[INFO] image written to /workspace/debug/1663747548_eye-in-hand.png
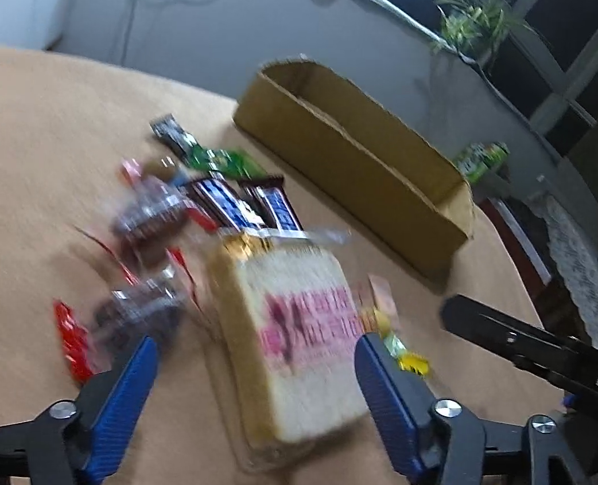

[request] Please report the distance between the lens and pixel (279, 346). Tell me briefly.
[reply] Maybe 16.1cm.
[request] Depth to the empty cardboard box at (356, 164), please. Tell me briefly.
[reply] Depth: 30.0cm.
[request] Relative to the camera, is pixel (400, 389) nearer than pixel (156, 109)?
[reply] yes
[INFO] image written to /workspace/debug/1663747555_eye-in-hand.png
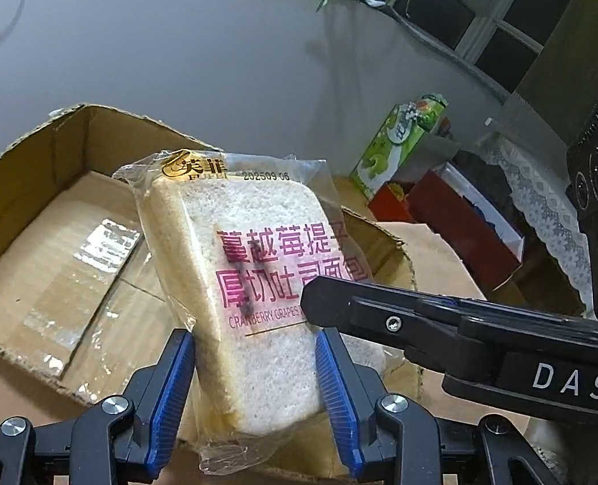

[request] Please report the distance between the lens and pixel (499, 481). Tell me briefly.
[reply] Roughly 5.1cm.
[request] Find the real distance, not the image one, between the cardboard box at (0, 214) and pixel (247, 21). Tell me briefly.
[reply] They're about 50.1cm apart.
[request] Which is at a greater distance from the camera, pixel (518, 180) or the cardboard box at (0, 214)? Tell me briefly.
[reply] Pixel (518, 180) lies farther out.
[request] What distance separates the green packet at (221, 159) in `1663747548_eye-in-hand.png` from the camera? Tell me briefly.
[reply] Looks like 27.6cm.
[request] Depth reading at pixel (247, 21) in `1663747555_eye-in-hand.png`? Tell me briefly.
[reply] The camera is 49.9cm from pixel (247, 21) in `1663747555_eye-in-hand.png`.
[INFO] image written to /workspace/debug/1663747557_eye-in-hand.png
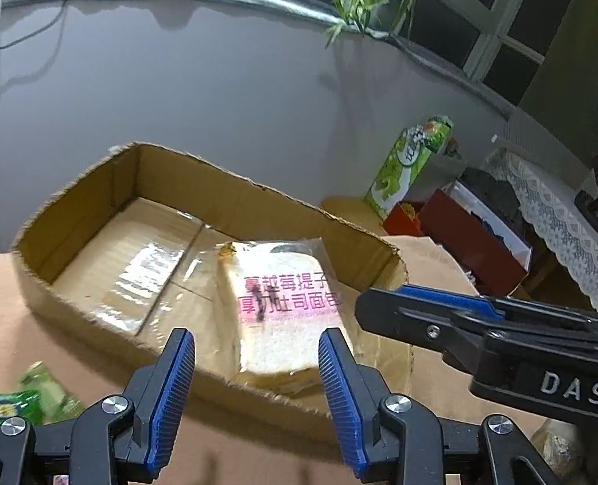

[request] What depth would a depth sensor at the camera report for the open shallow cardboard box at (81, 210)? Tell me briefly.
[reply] The depth is 23.1cm.
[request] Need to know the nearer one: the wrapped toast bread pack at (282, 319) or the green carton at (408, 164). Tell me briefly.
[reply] That would be the wrapped toast bread pack.
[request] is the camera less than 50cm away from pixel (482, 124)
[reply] no
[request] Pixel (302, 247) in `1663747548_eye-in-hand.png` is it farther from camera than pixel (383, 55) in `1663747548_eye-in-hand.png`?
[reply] no
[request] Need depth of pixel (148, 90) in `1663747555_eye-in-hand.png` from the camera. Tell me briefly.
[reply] About 51.6cm.
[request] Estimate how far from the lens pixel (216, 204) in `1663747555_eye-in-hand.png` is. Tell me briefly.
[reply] 13.2cm or so.
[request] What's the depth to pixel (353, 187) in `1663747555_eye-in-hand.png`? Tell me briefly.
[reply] 92.3cm.
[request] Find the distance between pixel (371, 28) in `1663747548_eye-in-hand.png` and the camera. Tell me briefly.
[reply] Roughly 67.9cm.
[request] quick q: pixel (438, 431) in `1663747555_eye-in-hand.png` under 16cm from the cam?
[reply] yes
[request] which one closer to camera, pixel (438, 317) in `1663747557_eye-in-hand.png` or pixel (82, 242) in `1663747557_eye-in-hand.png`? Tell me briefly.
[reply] Closer: pixel (438, 317) in `1663747557_eye-in-hand.png`
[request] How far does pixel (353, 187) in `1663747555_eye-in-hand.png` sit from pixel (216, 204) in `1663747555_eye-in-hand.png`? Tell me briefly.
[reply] Looks like 82.2cm.
